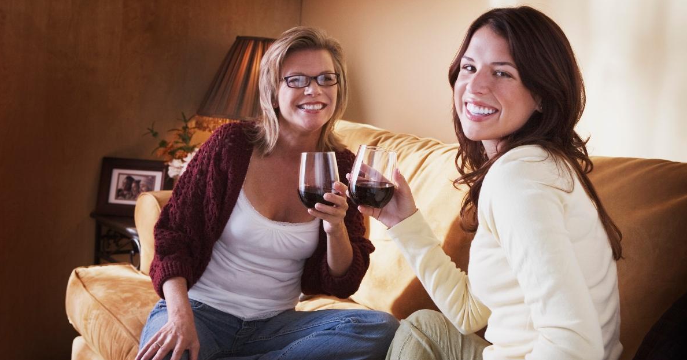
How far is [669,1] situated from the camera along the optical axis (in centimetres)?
168

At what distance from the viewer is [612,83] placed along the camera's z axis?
182cm

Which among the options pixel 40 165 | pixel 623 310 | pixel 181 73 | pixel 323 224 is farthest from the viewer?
pixel 181 73

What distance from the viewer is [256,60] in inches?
114

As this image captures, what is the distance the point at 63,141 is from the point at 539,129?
2.24m

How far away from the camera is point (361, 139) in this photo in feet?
7.37

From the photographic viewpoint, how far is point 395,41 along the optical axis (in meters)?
2.75

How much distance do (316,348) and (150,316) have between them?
422 mm

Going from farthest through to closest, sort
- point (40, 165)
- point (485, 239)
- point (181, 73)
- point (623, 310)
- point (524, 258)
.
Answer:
1. point (181, 73)
2. point (40, 165)
3. point (623, 310)
4. point (485, 239)
5. point (524, 258)

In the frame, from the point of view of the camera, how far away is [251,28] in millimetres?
3361

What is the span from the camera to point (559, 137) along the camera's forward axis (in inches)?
42.4

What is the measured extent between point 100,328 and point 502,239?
1.31 m

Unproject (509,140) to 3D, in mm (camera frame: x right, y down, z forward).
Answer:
(294, -69, 1107)

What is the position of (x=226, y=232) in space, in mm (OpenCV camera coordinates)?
(-305, 138, 1630)

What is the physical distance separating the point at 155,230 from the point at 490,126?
36.9 inches

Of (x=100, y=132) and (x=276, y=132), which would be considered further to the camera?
(x=100, y=132)

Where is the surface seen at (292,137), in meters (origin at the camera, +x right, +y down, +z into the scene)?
(-0.14, -0.12, 1.76)

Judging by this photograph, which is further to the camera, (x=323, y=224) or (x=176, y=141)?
(x=176, y=141)

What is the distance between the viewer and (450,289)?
1.23 m

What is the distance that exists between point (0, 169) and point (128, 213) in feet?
1.80

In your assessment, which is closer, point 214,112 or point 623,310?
point 623,310

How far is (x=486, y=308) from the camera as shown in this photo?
1210mm

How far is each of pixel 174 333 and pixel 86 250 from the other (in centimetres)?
172
